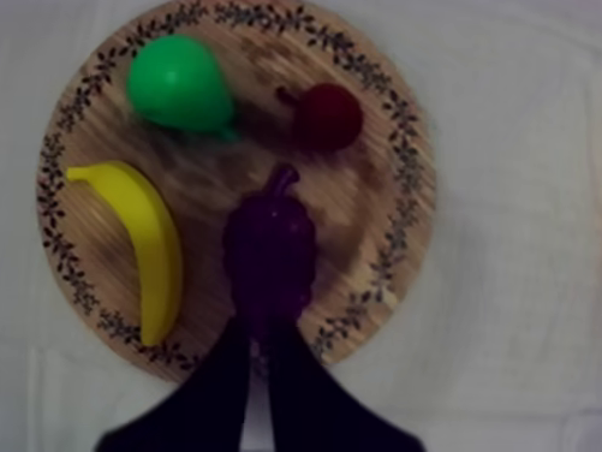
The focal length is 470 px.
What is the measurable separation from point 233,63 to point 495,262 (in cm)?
25.3

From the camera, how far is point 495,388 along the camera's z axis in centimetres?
35.0

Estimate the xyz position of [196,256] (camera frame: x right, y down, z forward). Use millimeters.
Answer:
(-77, 23, 337)

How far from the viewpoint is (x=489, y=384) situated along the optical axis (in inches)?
13.77

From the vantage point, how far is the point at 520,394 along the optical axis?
0.351m

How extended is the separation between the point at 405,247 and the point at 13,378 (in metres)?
0.350

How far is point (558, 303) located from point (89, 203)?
389 mm

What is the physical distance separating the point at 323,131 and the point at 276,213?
62mm

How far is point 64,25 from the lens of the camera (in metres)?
0.332

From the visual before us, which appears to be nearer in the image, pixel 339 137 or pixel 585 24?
pixel 339 137

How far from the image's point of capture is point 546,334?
0.350 metres

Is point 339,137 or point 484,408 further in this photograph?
point 484,408

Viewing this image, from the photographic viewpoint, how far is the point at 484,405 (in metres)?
0.351

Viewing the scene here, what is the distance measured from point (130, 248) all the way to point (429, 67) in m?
0.268

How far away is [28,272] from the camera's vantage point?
1.110 ft

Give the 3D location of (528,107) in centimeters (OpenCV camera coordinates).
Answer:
(18.8, -9.7, 34.3)

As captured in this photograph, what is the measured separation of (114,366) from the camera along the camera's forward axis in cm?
34.2

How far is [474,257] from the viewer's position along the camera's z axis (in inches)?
13.61

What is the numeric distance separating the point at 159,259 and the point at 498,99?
285mm

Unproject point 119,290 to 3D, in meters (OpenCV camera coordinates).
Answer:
(-0.137, 0.049, 0.332)

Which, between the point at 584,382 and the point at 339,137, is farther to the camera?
the point at 584,382
